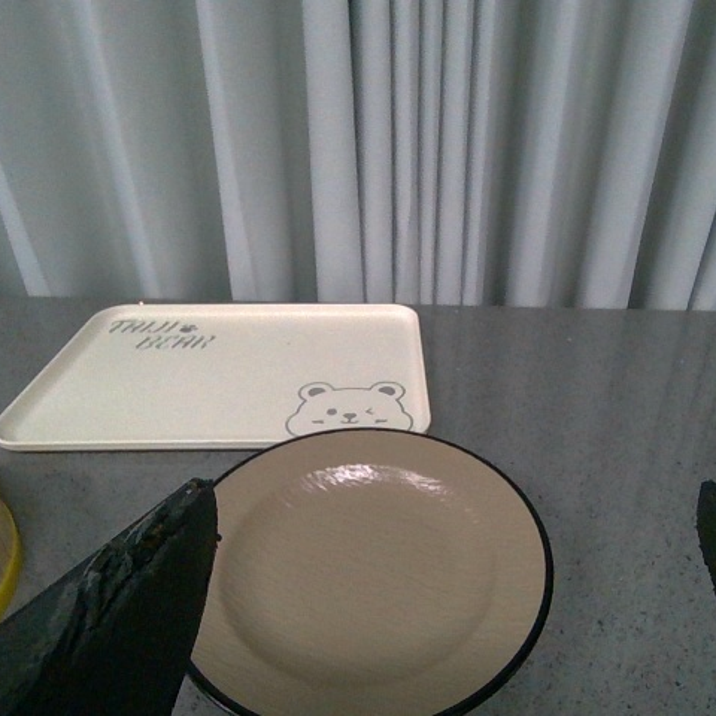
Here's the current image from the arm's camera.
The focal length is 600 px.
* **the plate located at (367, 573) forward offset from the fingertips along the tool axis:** 17.9 cm
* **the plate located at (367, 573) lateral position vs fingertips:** Left by 2.6 cm
